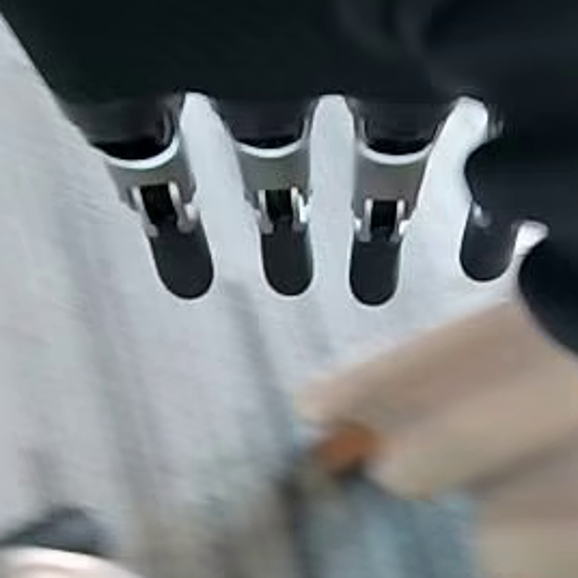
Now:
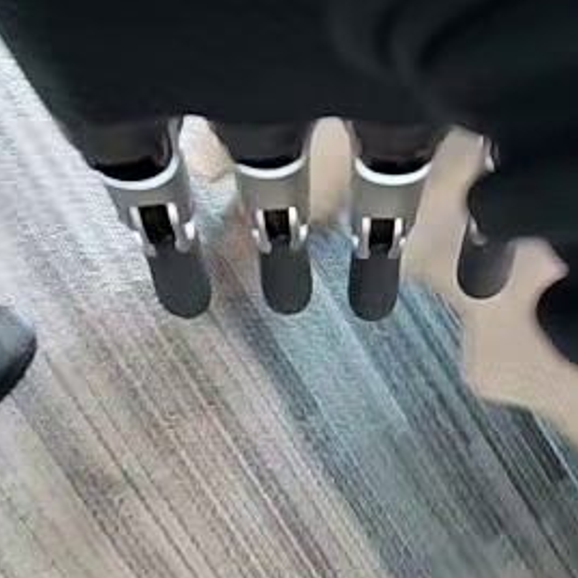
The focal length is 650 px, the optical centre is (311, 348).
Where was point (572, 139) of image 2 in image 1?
on the gripper
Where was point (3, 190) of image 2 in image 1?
[131, 367]
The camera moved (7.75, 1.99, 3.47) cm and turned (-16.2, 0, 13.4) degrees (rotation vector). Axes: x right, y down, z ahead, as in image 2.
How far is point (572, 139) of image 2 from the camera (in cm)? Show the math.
Same point in image 1: it moves with the camera, so can't triangulate
Depth by eye ≈ 6.1 cm
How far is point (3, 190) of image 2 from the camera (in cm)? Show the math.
Same point in image 1: (131, 367)
Lens distortion: small
Without the rotation = (131, 367) rotated by (16.2, 0, -13.4) degrees = (115, 224)
Parallax in x = 115 - 3 = 112 px
Pixels from centre = 115 - 311 = -196 px
Depth = (focal length · move right - pixels from centre · move ahead) / parallax = (650 · 7.75 - (-196) · 3.47) / 112 = (5037.5 - (-680.12)) / 112 = 5717.62 / 112 = 51.1 cm
